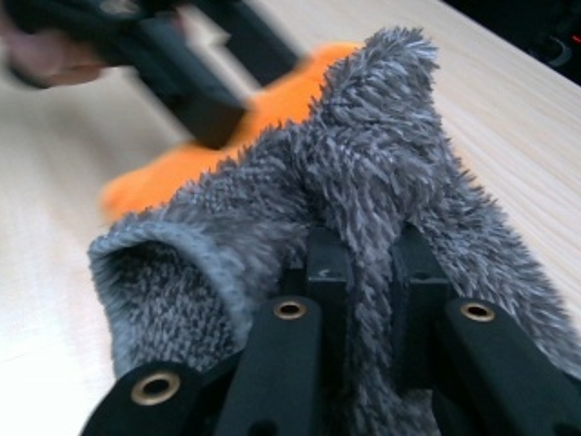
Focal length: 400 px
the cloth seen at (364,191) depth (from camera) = 0.087m.
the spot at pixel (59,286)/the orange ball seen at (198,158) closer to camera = The orange ball seen at (198,158).
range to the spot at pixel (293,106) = 0.138m.
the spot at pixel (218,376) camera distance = 0.065m.
